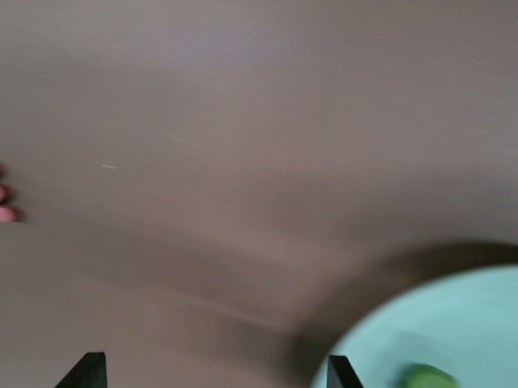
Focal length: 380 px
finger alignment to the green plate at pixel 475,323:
Right: 12.6 cm, up: 0.9 cm.
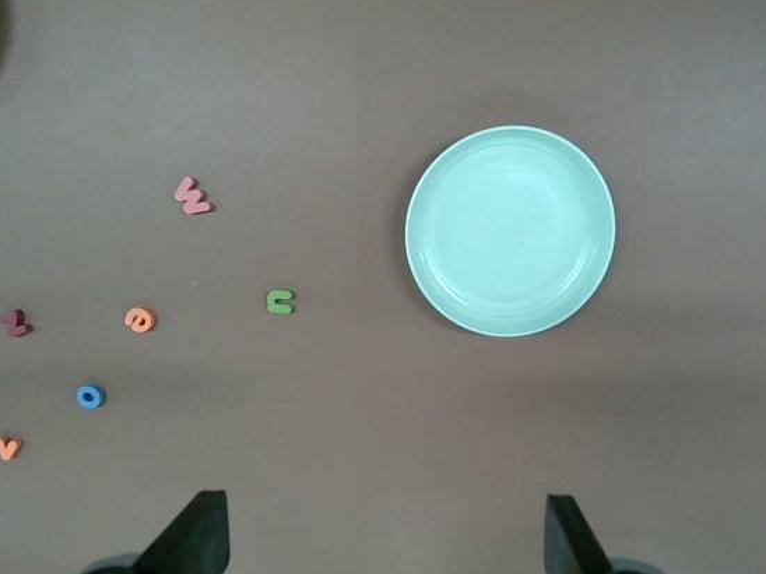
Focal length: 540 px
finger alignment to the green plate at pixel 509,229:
Right: 9.4 cm, up: 9.6 cm.
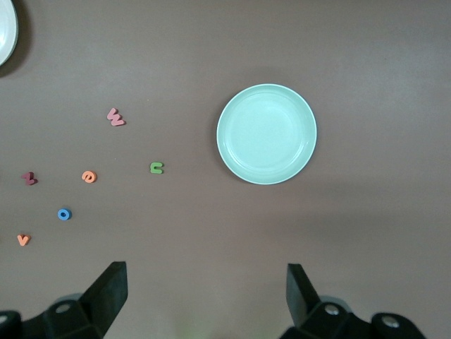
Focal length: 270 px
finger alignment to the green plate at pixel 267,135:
Right: 9.7 cm, up: 8.5 cm.
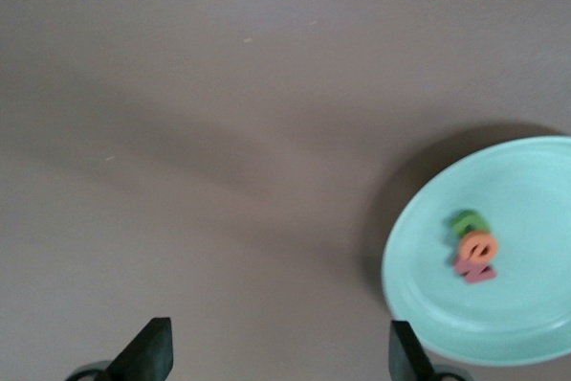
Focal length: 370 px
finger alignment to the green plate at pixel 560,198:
Right: 19.4 cm, up: 4.4 cm.
